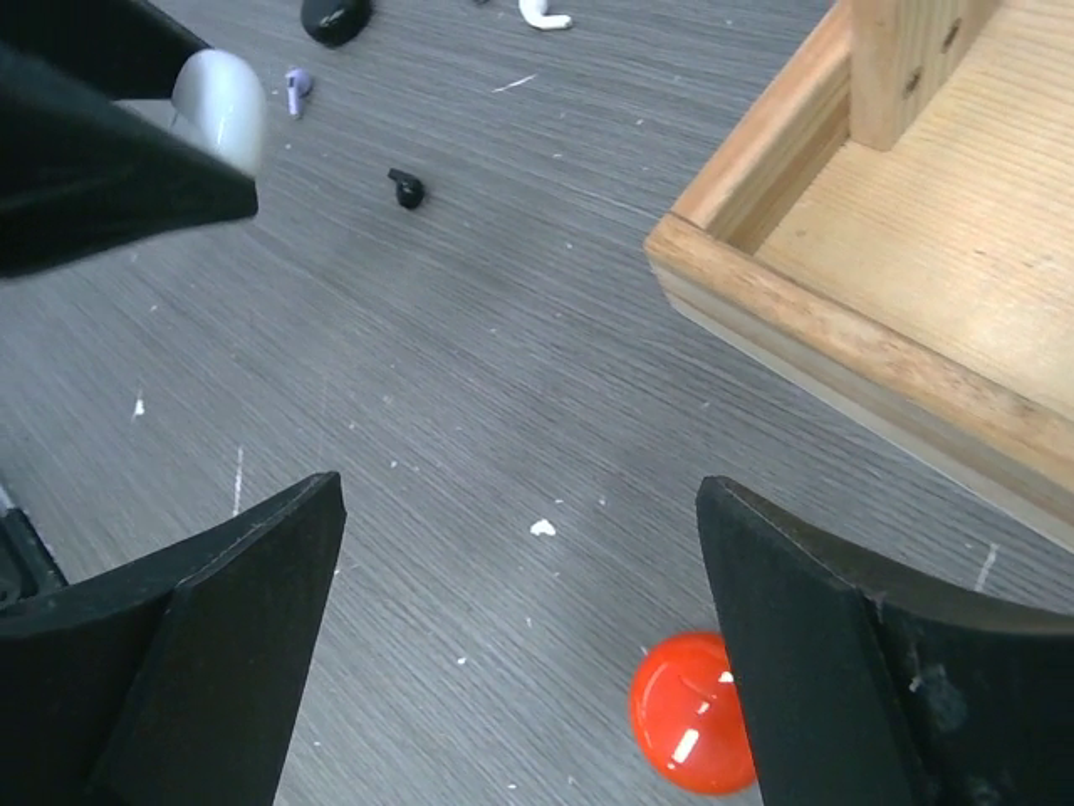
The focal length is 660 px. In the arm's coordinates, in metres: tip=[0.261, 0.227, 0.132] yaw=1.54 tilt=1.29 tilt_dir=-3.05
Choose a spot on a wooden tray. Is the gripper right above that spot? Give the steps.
Wooden tray: pixel (870, 239)
Spot straight below the gripper: (642, 568)
Offset right in the image: about 0.099 m
Offset up in the image: about 0.114 m
Image right, in the arm's axes = (cos(yaw), sin(yaw)) = (cos(1.54), sin(1.54)) = (0.031, 1.000)
Image up, in the arm's axes = (-sin(yaw), cos(yaw)) = (-1.000, 0.031)
Move = offset right * image right + offset up * image up = 0.099 * (0.031, 1.000) + 0.114 * (-1.000, 0.031) = (-0.111, 0.103) m
Target = tip + move = (0.261, 0.227) + (-0.111, 0.103) = (0.150, 0.330) m
Distance to move = sqrt((-0.111)^2 + 0.103^2) = 0.151 m
Lined up (within 0.02 m)? 0.151 >= 0.02, so no
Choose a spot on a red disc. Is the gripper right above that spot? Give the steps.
Red disc: pixel (688, 721)
Spot straight below the gripper: (642, 568)
Offset right in the image: about 0.016 m
Offset up in the image: about -0.052 m
Image right, in the arm's axes = (cos(yaw), sin(yaw)) = (cos(1.54), sin(1.54)) = (0.031, 1.000)
Image up, in the arm's axes = (-sin(yaw), cos(yaw)) = (-1.000, 0.031)
Move = offset right * image right + offset up * image up = 0.016 * (0.031, 1.000) + (-0.052) * (-1.000, 0.031) = (0.052, 0.014) m
Target = tip + move = (0.261, 0.227) + (0.052, 0.014) = (0.313, 0.241) m
Distance to move = sqrt(0.052^2 + 0.014^2) = 0.054 m
Lined up (within 0.02 m)? 0.054 >= 0.02, so no
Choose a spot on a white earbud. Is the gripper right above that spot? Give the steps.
White earbud: pixel (218, 96)
Spot straight below the gripper: (642, 568)
Offset right in the image: about -0.085 m
Offset up in the image: about 0.122 m
Image right, in the arm's axes = (cos(yaw), sin(yaw)) = (cos(1.54), sin(1.54)) = (0.031, 1.000)
Image up, in the arm's axes = (-sin(yaw), cos(yaw)) = (-1.000, 0.031)
Move = offset right * image right + offset up * image up = -0.085 * (0.031, 1.000) + 0.122 * (-1.000, 0.031) = (-0.125, -0.081) m
Target = tip + move = (0.261, 0.227) + (-0.125, -0.081) = (0.136, 0.146) m
Distance to move = sqrt((-0.125)^2 + (-0.081)^2) = 0.149 m
Lined up (within 0.02 m)? 0.149 >= 0.02, so no
